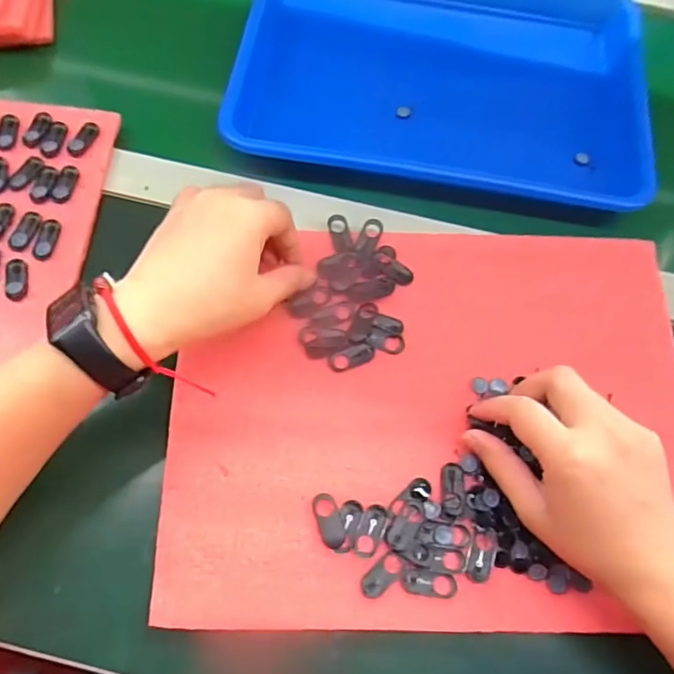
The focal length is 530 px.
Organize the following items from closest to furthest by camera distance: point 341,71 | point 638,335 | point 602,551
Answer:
point 602,551 < point 638,335 < point 341,71

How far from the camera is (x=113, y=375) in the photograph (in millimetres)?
266

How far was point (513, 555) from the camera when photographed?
0.31 meters

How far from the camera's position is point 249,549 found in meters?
0.30

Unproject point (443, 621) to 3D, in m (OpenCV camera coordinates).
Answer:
(0.060, 0.160, 0.289)

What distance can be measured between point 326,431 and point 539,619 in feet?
0.54

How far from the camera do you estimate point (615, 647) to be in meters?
0.29

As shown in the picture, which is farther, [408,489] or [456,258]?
[456,258]

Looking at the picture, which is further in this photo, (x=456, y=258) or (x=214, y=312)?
(x=456, y=258)

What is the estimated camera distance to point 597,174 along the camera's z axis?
0.45 m

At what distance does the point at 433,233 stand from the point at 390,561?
0.754ft

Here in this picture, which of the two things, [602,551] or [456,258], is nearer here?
[602,551]

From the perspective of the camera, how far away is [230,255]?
28.4 centimetres

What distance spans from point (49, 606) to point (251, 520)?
12.2 cm

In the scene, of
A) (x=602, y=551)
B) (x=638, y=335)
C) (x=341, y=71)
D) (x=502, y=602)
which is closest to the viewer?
(x=602, y=551)

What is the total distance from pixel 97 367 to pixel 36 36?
1.212 ft

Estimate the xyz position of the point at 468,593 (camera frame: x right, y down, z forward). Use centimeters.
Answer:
(7.5, 14.7, 29.6)

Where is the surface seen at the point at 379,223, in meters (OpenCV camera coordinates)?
(0.030, -0.081, 0.396)

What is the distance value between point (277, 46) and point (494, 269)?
30.3 centimetres

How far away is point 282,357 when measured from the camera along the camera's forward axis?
13.77 inches

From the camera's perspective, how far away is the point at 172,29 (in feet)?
2.76

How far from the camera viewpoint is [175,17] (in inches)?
32.90

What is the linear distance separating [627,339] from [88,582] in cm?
38.2
